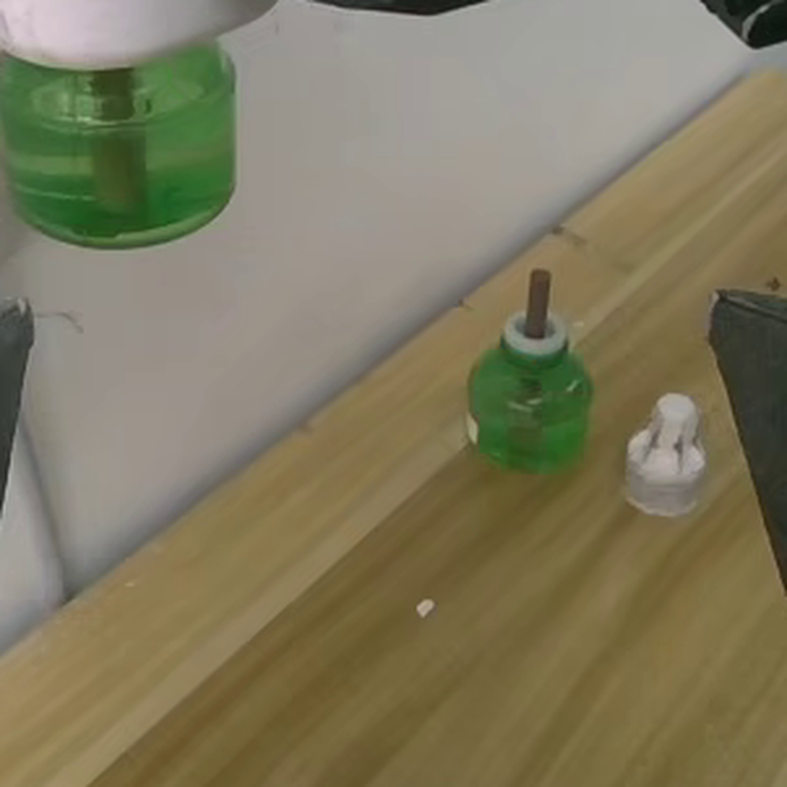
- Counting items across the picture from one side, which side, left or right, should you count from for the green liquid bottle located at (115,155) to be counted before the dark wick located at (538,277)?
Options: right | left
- left
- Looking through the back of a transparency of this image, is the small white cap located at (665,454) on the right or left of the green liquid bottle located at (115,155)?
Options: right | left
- left
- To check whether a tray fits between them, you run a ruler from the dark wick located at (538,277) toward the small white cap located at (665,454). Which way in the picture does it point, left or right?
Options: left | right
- right
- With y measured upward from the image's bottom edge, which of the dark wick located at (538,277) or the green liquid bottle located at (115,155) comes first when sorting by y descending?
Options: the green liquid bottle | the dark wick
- the green liquid bottle
